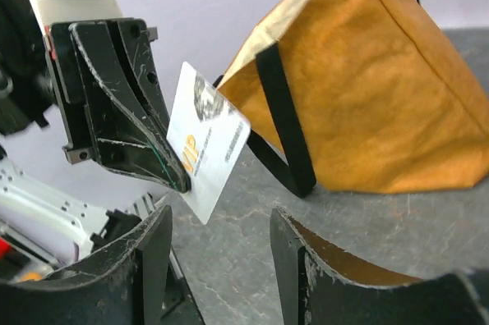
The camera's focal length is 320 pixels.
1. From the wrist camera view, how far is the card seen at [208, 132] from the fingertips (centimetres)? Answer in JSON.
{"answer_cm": 4.5}
